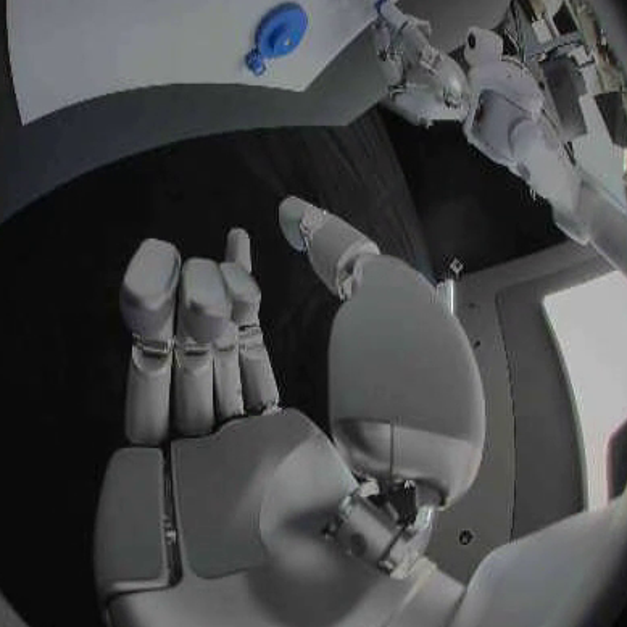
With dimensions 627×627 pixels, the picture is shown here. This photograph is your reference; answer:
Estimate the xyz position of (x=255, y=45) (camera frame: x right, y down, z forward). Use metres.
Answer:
(-0.053, -0.229, 0.154)

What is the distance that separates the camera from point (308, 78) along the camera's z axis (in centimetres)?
27.6

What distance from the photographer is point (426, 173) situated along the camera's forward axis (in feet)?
8.136

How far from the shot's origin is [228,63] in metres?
0.157

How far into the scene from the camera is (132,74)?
0.300 feet

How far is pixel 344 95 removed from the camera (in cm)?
43.2

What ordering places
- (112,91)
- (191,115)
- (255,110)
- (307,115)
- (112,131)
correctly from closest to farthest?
1. (112,91)
2. (112,131)
3. (191,115)
4. (255,110)
5. (307,115)

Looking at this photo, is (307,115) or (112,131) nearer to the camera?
(112,131)

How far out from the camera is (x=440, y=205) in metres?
2.628

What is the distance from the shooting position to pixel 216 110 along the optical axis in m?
0.224

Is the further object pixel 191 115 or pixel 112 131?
pixel 191 115

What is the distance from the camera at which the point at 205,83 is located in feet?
0.535

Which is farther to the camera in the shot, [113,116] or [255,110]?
[255,110]

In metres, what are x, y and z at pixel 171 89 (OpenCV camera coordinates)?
(-0.138, -0.181, 0.139)

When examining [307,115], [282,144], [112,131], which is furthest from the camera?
[282,144]

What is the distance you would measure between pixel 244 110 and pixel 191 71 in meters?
0.148

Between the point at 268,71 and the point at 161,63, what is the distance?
151mm

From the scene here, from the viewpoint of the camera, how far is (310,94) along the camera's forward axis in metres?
0.339

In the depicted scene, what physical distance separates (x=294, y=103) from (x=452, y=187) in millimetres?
3077

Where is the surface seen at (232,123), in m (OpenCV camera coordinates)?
(-0.125, -0.249, 0.282)

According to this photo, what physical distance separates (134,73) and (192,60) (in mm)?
58

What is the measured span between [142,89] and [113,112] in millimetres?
34

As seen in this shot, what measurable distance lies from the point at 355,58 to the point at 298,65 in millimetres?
142
